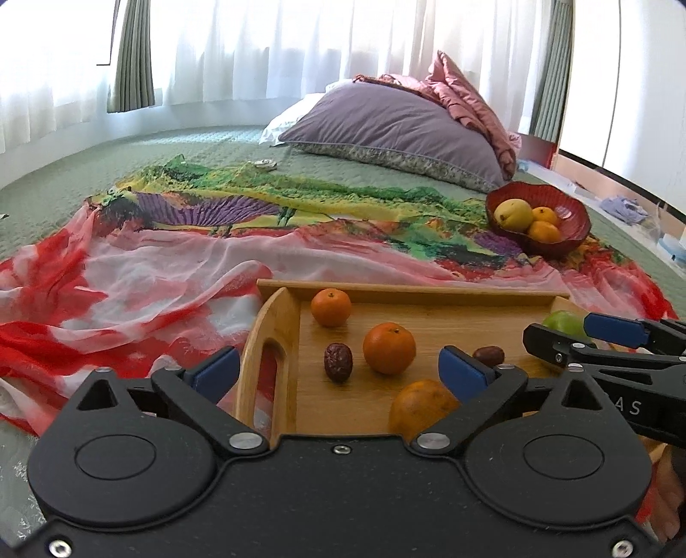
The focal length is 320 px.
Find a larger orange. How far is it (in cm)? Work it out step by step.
Pixel: (389, 349)
Edge pixels: (362, 348), (415, 348)
Size in the image = 415 - 362 = 53 px
True size: about 4.0 cm
Distance = focal length * true size / size in the image = 320 * 4.0 / 53 = 24.2 cm
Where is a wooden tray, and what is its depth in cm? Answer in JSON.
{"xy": [465, 318], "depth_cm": 30.3}
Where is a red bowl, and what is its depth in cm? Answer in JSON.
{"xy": [575, 223], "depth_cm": 48.3}
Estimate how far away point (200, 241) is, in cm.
36.7
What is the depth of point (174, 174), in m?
0.66
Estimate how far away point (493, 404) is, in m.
0.07
